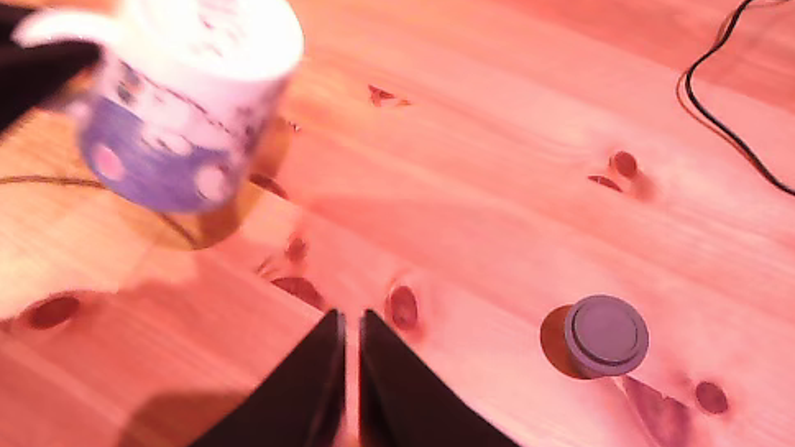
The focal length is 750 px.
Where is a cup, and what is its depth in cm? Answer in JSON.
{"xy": [202, 40], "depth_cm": 28.4}
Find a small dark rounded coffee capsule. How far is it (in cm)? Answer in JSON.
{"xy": [608, 336], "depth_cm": 33.5}
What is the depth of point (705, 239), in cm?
39.3
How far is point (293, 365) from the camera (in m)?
0.108
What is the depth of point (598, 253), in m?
0.394
